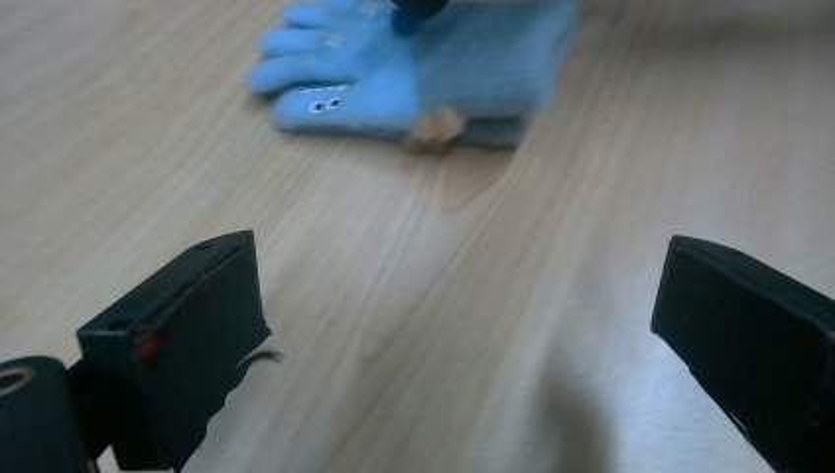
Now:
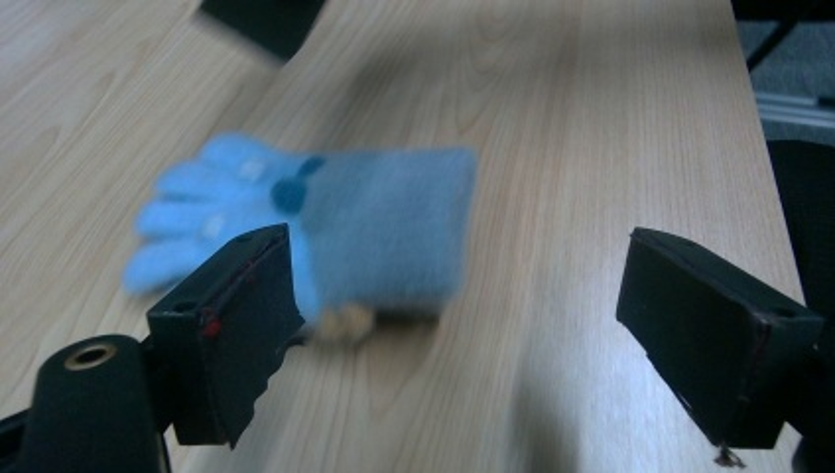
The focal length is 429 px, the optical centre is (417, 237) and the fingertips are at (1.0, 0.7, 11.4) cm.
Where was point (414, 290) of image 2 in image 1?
[506, 97]
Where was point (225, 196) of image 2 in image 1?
[344, 26]
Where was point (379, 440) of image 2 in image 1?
[448, 227]
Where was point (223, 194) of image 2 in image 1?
[342, 24]
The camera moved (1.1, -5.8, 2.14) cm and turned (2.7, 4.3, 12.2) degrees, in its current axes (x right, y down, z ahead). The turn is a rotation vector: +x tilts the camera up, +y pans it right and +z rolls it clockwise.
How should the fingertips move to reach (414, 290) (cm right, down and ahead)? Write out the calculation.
Match in image 1: (506, 97)
Lens distortion: small
With the camera's turn undone = (506, 97) rotated by (-2.7, -4.3, -12.2) degrees = (444, 108)
Shift in y = 108 − 290 = -182 px
Pixels from centre = 108 − 237 = -129 px
Depth = (focal length × move down − pixels from centre × move ahead) / shift = (429 × (-5.8) − (-129) × 2.14) / (-182) = (-2488.2 − (-276.06)) / (-182) = -2212.14 / (-182) = 12.2 cm
Right of the camera = (x − centre x) × depth / focal length = (414 − 417) × 12.2 / 429 = -0.1 cm
Down from the camera = (y − centre y) × depth / focal length = (290 − 237) × 12.2 / 429 = 1.5 cm
Offset = (right, down, depth) − fingertips = (-0.1, 1.5, 12.2) − (1.0, 0.7, 11.4) = (-1.1, 0.8, 0.8) cm
Between the fingers? yes
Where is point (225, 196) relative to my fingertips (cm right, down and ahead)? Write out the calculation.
Match in image 1: (344, 26)
Lens distortion: small
With the camera's turn undone = (344, 26) rotated by (-2.7, -4.3, -12.2) degrees = (271, 70)
Shift in y = 70 − 196 = -126 px
Pixels from centre = 70 − 237 = -167 px
Depth = (focal length × move down − pixels from centre × move ahead) / shift = (429 × (-5.8) − (-167) × 2.14) / (-126) = (-2488.2 − (-357.38)) / (-126) = -2130.82 / (-126) = 16.9 cm
Right of the camera = (x − centre x) × depth / focal length = (225 − 417) × 16.9 / 429 = -7.6 cm
Down from the camera = (y − centre y) × depth / focal length = (196 − 237) × 16.9 / 429 = -1.6 cm
Offset = (right, down, depth) − fingertips = (-7.6, -1.6, 16.9) − (1.0, 0.7, 11.4) = (-8.6, -2.3, 5.5) cm
Between the fingers? no
